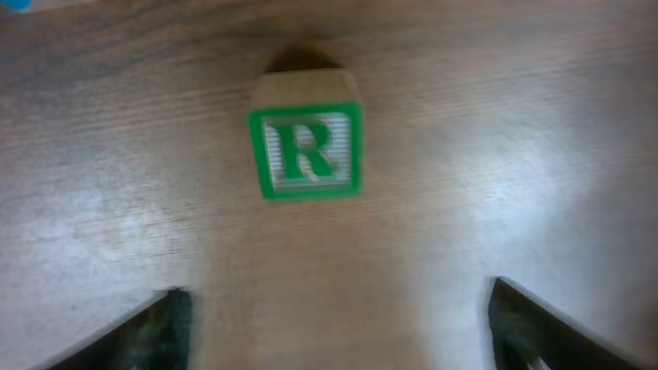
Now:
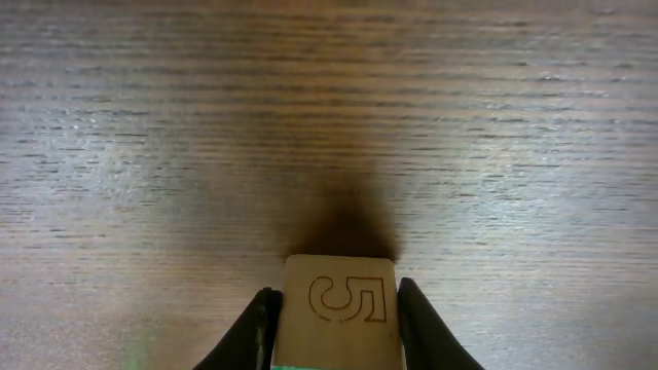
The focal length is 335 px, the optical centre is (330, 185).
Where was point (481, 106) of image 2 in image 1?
[412, 82]
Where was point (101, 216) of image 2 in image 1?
[193, 195]
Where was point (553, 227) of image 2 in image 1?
[488, 158]
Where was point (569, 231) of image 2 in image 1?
[500, 160]
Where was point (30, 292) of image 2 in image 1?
[142, 268]
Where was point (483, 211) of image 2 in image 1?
[436, 152]
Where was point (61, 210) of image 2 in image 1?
[169, 194]
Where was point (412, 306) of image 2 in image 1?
on the gripper
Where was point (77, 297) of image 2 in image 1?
[172, 269]
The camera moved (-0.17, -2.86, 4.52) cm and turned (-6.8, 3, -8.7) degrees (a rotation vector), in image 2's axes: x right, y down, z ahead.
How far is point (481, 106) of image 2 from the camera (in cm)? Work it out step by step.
Match in image 1: (412, 82)
Lens distortion: small
Without the rotation = (412, 82) rotated by (6.8, -3, 8.7) degrees = (415, 51)
Parallax in x = 415 - 481 = -66 px
Pixels from centre = 415 - 330 = 85 px
Depth = (focal length * move right - pixels from centre * move ahead) / parallax = (335 * (-0.17) - 85 * 4.52) / (-66) = (-56.95 - 384.2) / (-66) = -441.15 / (-66) = 6.7 cm
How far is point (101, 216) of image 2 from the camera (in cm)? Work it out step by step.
Match in image 1: (193, 195)
Lens distortion: small
Without the rotation = (193, 195) rotated by (6.8, -3, 8.7) degrees = (174, 132)
Parallax in y = 132 - 216 = -84 px
Pixels from centre = 132 - 185 = -53 px
Depth = (focal length * move down - pixels from centre * move ahead) / parallax = (335 * (-2.86) - (-53) * 4.52) / (-84) = (-958.1 - (-239.56)) / (-84) = -718.54 / (-84) = 8.6 cm
